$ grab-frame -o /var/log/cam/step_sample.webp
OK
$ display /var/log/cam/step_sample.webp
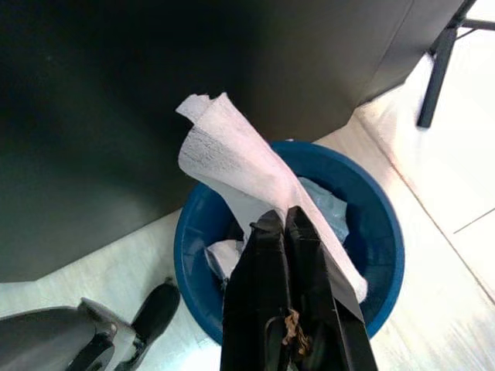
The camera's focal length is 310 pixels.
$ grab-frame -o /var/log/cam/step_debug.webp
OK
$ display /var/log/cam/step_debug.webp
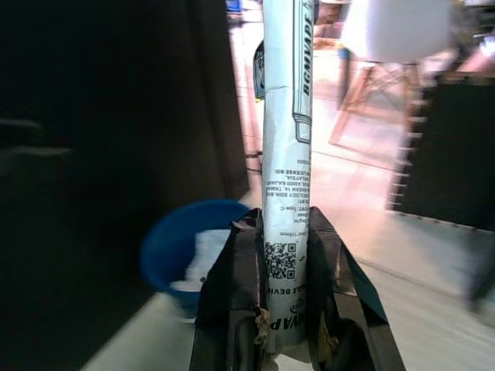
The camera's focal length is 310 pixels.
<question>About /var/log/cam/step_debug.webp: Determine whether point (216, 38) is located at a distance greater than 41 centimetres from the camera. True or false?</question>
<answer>True</answer>
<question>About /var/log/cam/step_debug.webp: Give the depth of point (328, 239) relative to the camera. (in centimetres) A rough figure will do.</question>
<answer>8 centimetres</answer>
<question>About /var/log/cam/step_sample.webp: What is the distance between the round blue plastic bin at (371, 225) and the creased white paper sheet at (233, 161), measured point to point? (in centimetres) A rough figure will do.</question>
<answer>37 centimetres</answer>
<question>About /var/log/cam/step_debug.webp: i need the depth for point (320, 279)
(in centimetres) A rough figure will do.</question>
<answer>8 centimetres</answer>
